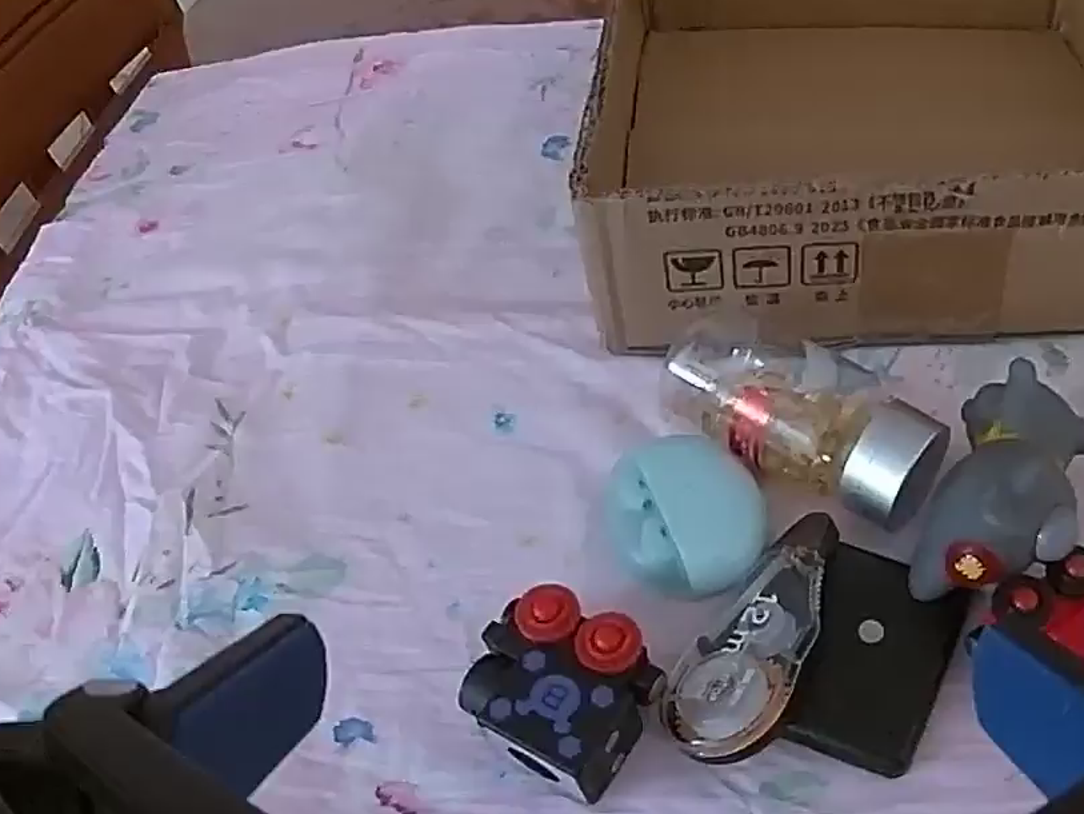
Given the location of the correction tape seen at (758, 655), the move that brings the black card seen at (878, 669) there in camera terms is 0.036 meters to the left, 0.007 meters up and 0.004 meters back.
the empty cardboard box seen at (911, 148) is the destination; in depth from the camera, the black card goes farther
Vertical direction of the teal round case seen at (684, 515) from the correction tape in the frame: up
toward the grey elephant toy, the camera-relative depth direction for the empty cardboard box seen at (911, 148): closer
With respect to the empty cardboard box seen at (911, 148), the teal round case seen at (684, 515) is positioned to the left in the frame.
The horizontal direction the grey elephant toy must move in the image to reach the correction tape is left.
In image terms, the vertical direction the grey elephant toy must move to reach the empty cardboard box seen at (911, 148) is up.
